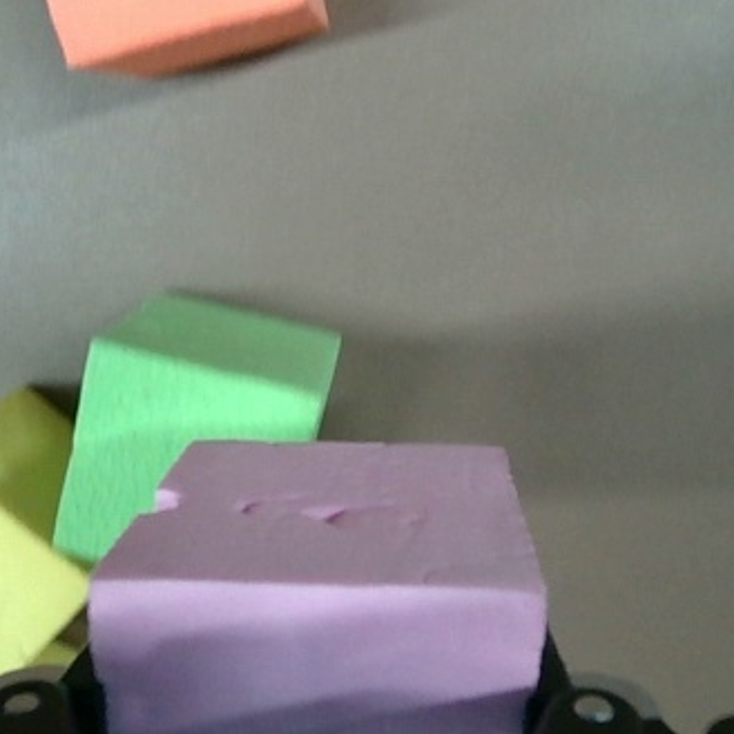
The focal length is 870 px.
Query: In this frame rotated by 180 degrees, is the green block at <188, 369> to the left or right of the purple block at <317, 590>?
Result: Right
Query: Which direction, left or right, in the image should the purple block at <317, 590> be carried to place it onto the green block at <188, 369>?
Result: Left
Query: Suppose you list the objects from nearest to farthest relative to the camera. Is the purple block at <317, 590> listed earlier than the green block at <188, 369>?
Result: Yes
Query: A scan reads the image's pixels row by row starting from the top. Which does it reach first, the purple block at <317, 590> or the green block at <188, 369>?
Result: The green block
